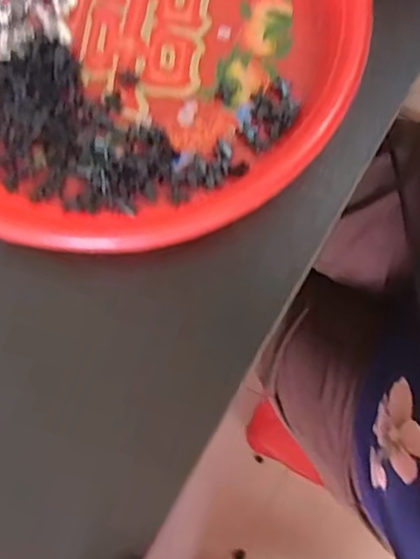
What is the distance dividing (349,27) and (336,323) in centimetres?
24.0

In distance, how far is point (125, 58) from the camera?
0.274 m

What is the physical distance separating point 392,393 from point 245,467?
78.3cm

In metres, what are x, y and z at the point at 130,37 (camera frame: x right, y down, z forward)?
(-0.039, -0.121, 0.275)

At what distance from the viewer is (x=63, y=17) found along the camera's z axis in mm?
276

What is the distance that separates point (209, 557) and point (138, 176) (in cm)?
86.2

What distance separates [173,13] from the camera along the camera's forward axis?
27.6 centimetres

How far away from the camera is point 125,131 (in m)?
0.269

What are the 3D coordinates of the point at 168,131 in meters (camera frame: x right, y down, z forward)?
(-0.019, -0.072, 0.268)

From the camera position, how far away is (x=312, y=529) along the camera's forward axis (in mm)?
1031

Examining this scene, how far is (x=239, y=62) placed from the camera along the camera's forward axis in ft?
0.893

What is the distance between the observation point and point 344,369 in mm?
413

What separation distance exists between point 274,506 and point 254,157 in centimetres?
92.5

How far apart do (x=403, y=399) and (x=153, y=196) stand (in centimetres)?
20.9

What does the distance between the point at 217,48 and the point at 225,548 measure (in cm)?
90.4

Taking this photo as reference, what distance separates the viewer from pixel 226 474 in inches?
42.33

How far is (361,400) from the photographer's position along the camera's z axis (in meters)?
0.397

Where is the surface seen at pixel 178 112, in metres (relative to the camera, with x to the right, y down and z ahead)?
(-0.015, -0.082, 0.269)
